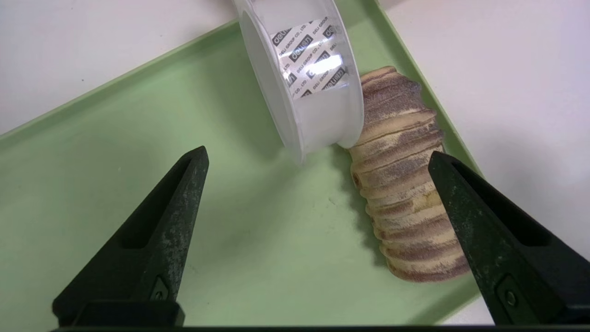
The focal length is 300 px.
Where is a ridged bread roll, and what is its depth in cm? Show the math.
Location: (400, 184)
Opposite edges: (380, 69), (422, 282)
Span in the image = √((422 − 380)² + (282 − 69)²) = 217 px
Real span ≈ 14.5 cm
Depth = focal length × real span ÷ span in the image = 300 × 14.5 ÷ 217 = 20.0 cm
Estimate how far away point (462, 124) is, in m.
0.242
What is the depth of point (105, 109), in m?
0.219
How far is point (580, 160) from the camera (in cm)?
24.7
